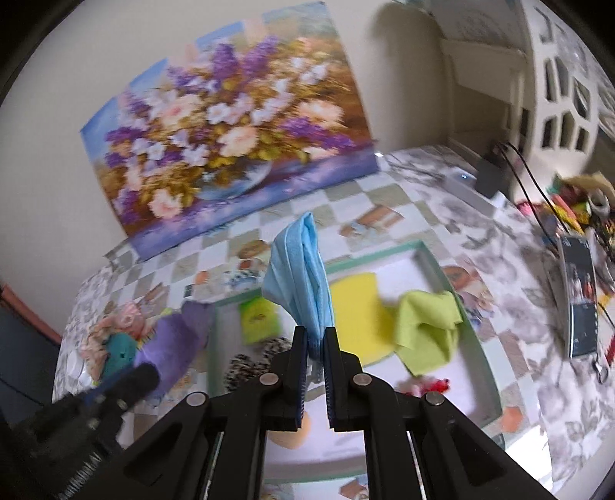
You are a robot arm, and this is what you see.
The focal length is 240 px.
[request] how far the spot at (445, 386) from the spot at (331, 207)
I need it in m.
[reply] Estimated: 0.326 meters.
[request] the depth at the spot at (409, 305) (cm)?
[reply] 19.7 centimeters.
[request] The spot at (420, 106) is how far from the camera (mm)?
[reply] Somewhere near 415 millimeters.
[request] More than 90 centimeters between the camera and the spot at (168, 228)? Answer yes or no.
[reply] No.
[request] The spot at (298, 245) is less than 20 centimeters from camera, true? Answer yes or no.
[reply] Yes.
